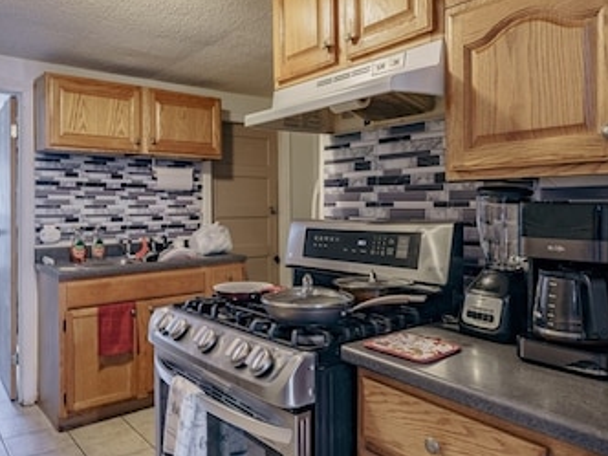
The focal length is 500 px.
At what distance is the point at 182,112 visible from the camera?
11.0 ft

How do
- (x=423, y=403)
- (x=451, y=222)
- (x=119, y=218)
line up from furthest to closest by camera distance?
(x=119, y=218) > (x=451, y=222) > (x=423, y=403)

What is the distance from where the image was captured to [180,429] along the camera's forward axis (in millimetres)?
1380

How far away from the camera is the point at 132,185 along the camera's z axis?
346 centimetres

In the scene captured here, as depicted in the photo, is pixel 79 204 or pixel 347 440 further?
pixel 79 204

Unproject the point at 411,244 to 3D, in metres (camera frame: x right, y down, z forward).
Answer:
(0.33, 0.05, 1.58)

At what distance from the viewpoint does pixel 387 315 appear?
1.42 meters

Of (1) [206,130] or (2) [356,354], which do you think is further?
(1) [206,130]

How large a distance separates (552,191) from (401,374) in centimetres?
74

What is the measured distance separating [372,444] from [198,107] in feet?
9.06

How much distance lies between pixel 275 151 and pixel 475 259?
113 inches

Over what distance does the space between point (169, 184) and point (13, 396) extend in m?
1.68

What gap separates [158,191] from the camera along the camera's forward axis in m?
3.59

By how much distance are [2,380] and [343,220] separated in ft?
9.43

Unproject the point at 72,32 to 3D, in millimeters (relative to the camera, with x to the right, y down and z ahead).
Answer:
(-1208, -1024, 2535)

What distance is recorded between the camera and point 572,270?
1.09m

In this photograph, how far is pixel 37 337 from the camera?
309 cm

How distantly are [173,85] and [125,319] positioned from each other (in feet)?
5.76

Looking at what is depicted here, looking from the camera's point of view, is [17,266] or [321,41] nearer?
[321,41]

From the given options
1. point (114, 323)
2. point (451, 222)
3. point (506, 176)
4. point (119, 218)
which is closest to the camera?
point (506, 176)

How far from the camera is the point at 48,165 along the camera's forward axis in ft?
10.2

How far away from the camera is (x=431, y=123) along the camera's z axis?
1.76 m

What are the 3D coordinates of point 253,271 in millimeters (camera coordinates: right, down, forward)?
(-423, 357, 4178)
